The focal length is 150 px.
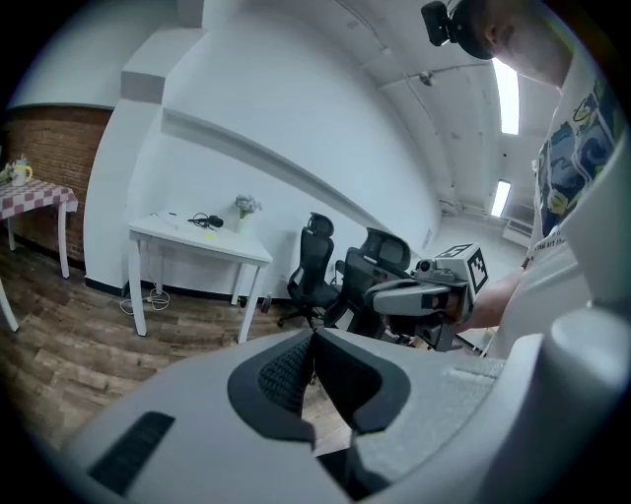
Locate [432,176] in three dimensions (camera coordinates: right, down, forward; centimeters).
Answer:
(283.1, -182.0, 287.2)

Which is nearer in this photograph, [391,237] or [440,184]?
[391,237]

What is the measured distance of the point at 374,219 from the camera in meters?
2.162

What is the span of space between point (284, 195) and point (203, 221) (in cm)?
79.9

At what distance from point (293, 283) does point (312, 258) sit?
0.399 meters

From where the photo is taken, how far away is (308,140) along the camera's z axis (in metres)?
1.277

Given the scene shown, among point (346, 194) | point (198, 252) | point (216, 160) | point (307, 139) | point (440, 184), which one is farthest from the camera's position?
point (440, 184)

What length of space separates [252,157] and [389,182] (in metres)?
2.006

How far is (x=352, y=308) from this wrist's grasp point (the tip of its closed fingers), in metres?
0.921

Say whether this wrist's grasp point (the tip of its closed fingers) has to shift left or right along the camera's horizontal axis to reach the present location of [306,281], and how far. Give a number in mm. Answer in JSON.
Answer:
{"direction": "left", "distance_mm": 104}

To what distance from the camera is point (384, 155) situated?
187.3 cm

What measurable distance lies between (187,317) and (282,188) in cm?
150.4

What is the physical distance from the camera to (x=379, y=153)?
5.953 feet

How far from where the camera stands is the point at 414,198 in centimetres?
269.9

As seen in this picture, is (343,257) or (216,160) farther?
(343,257)

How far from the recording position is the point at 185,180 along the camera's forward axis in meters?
0.931

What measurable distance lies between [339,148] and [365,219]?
1.121 m

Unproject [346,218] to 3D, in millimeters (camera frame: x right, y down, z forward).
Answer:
(418, -457, 2008)

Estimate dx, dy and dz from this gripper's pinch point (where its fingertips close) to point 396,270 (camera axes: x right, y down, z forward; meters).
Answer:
(0.426, 0.051, 0.633)

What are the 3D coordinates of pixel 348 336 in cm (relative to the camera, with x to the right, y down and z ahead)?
(2.2, 5.8, 9.1)

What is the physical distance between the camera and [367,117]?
1520 millimetres

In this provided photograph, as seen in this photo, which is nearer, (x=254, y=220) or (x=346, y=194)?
(x=254, y=220)

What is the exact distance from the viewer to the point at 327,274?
2140 mm

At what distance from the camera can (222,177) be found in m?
1.091

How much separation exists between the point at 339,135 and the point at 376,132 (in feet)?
2.330

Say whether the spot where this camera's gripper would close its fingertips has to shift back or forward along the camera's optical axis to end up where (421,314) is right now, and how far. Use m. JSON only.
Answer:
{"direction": "forward", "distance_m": 0.039}

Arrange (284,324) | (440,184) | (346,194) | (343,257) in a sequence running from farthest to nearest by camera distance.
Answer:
(440,184)
(343,257)
(346,194)
(284,324)
